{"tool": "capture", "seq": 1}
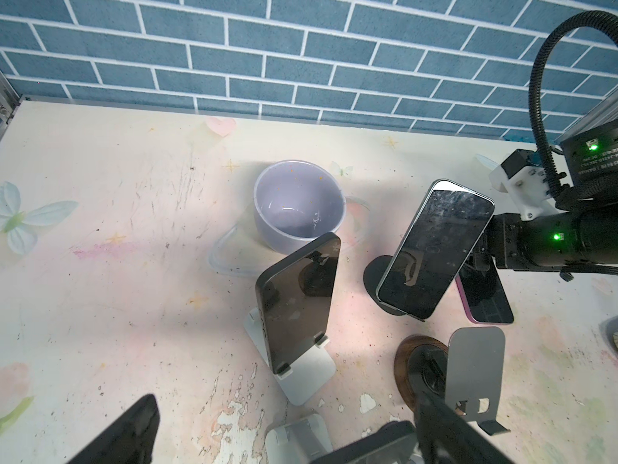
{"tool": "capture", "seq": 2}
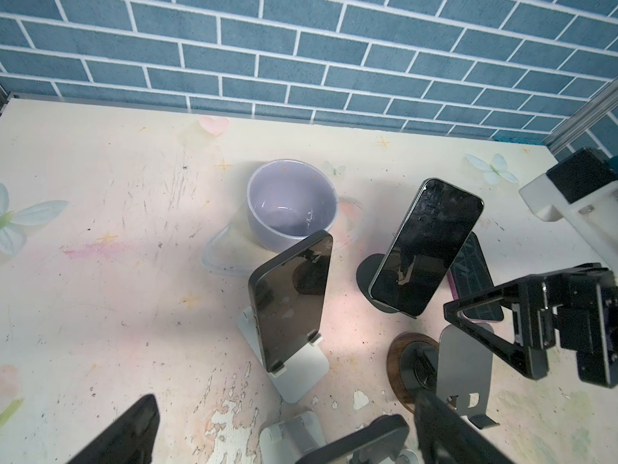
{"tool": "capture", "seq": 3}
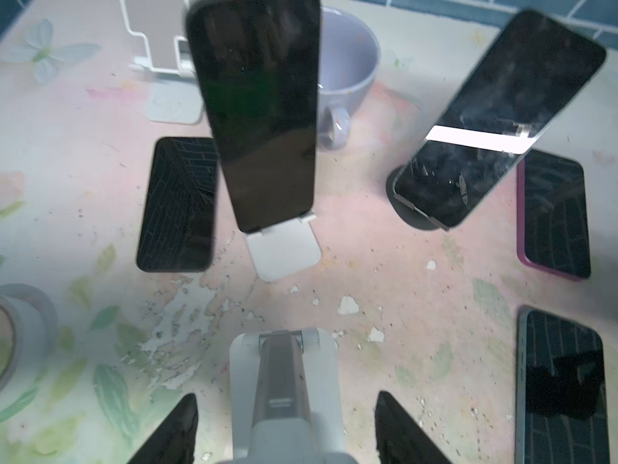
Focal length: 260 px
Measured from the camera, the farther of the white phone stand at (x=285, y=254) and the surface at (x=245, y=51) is the white phone stand at (x=285, y=254).
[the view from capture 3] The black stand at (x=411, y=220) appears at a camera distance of 303 mm.
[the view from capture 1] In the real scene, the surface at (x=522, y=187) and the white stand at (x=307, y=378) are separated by 342 mm, point to point.
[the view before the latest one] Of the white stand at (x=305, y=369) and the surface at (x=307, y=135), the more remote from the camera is the surface at (x=307, y=135).
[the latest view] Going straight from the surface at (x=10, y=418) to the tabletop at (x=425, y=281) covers 385 mm.
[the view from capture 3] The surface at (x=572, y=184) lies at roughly 342 mm from the camera.
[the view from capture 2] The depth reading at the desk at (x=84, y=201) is 336 mm.
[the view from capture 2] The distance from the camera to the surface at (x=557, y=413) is 357 mm.
